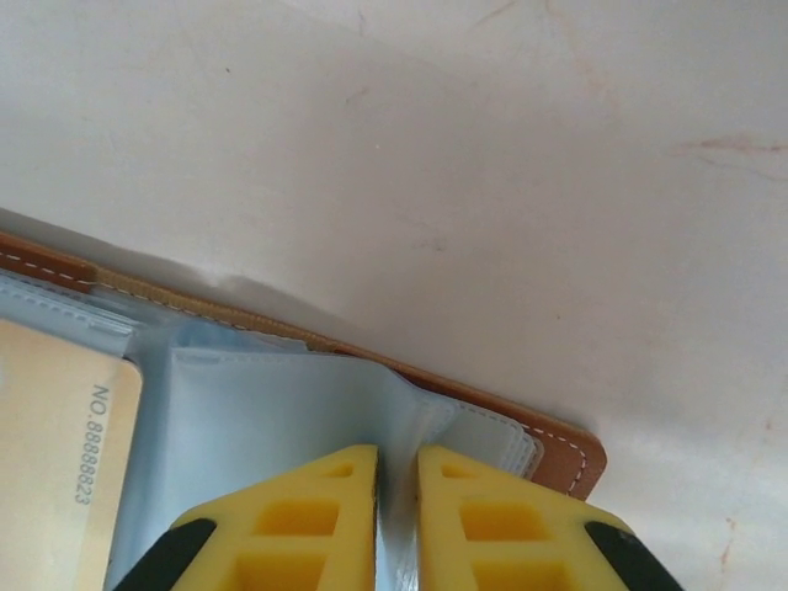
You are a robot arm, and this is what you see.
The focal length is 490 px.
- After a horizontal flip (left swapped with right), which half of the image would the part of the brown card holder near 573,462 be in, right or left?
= left
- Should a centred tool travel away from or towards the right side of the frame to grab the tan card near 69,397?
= away from
